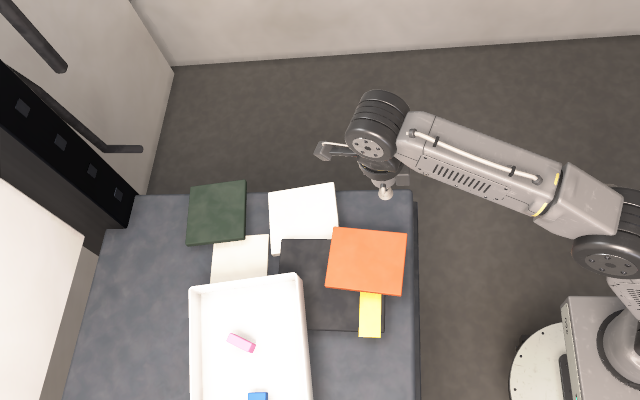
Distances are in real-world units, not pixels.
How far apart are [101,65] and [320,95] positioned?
0.992 meters

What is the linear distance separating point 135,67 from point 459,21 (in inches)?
59.11

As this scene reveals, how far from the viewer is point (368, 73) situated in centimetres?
261.4

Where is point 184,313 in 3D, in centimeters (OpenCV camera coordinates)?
(-33.9, 28.4, 133.3)

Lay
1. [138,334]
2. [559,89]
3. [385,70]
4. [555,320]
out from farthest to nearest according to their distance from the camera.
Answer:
[385,70]
[559,89]
[555,320]
[138,334]

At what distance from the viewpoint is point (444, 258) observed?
213.0cm

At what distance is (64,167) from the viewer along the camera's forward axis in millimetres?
1217

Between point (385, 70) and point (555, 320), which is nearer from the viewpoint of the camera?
point (555, 320)

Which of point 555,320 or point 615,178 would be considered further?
point 615,178

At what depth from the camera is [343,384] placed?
3.912ft

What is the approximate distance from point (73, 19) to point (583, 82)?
2146 millimetres

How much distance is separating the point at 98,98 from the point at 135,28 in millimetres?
482

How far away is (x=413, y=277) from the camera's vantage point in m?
1.282

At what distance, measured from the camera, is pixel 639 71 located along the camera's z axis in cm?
236.1

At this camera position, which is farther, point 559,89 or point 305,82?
point 305,82

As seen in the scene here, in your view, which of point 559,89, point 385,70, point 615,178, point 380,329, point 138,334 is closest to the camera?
point 380,329

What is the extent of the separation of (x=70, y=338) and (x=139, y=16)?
4.950ft

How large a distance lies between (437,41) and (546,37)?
501 millimetres

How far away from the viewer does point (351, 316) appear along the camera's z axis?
1.232 meters

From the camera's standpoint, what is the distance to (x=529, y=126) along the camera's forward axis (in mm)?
2331

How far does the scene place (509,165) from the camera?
0.660 m

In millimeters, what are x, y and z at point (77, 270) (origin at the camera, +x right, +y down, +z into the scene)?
(-911, 265, 2002)

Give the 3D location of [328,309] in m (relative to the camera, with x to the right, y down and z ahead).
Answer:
(0.020, 0.256, 1.247)
